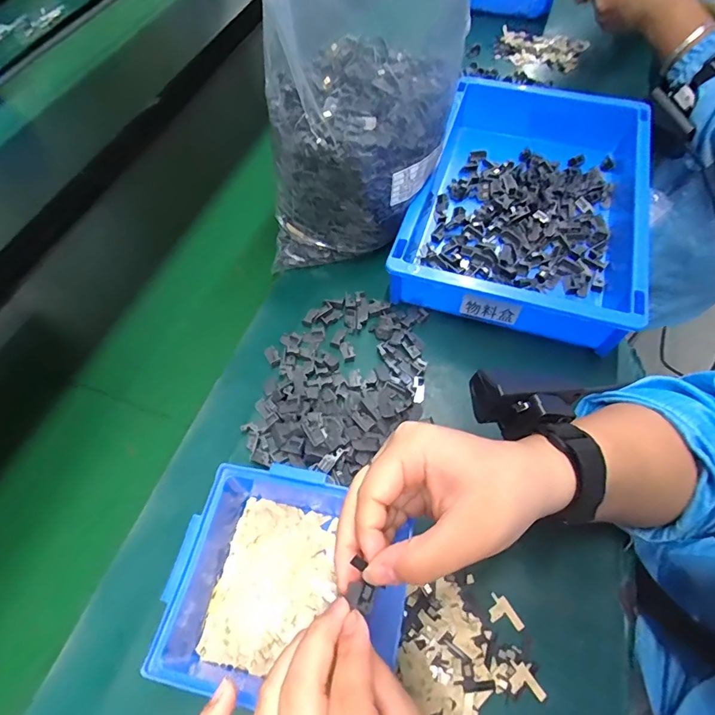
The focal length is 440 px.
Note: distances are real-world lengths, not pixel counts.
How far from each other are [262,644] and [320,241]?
1.129 ft

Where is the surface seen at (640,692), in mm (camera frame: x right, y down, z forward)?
(235, 278, 364)

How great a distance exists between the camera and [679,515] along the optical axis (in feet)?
0.931

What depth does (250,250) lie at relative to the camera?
496 millimetres

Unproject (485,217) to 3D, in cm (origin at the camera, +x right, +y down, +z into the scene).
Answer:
(13.6, -14.8, 46.6)

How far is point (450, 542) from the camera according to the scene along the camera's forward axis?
20.6 cm

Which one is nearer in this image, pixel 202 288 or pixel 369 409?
pixel 369 409

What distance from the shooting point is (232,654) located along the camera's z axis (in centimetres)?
28.5

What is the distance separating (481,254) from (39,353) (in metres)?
0.503

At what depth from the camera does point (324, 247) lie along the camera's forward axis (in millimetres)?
451

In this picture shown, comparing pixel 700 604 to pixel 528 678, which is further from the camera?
pixel 700 604

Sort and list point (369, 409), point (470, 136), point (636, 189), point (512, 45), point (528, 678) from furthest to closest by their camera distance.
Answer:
point (512, 45)
point (470, 136)
point (636, 189)
point (369, 409)
point (528, 678)

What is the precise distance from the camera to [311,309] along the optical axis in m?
0.437

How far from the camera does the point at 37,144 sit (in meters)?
0.716

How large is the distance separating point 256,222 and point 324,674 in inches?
17.23

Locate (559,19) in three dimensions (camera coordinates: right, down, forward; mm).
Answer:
(334, -559, 725)

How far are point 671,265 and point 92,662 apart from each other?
2.798ft

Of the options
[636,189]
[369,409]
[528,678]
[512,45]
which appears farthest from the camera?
[512,45]

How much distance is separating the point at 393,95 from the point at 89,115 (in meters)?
0.670

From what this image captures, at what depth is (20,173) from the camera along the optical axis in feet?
2.330

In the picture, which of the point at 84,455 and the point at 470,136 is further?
the point at 470,136

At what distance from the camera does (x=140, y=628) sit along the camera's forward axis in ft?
0.991

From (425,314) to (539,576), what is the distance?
23.7cm
